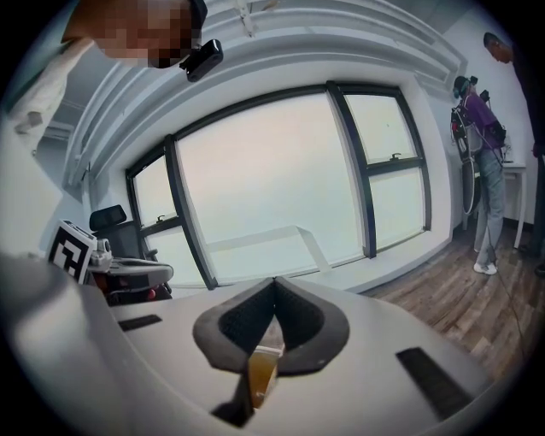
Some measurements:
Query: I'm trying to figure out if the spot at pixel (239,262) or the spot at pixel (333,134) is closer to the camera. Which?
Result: the spot at pixel (333,134)
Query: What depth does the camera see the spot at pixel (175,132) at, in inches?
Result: approx. 39.8in
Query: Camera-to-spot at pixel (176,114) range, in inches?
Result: approx. 30.5in
